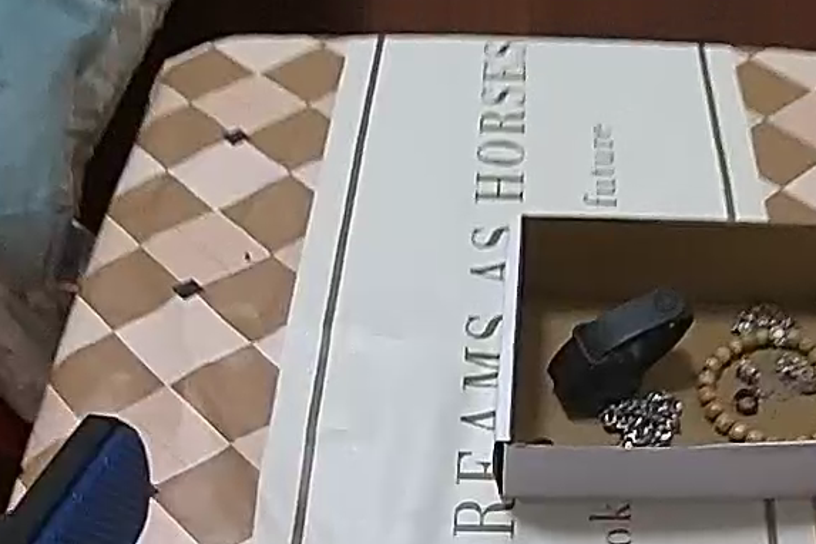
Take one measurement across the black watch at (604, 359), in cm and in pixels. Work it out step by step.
Physical span ~ 7.7 cm
Edges: (553, 391), (690, 307)
Span in pixels = sqrt((690 - 553)**2 + (391 - 307)**2) = 161 px
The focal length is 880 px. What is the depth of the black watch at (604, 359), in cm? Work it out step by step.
Distance = focal length * physical span / span in pixels = 880 * 7.7 / 161 = 42.1 cm
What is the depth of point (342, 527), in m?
0.383
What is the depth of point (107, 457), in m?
0.098
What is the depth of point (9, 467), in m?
0.815
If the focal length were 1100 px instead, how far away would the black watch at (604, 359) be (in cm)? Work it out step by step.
Distance = focal length * physical span / span in pixels = 1100 * 7.7 / 161 = 52.6 cm
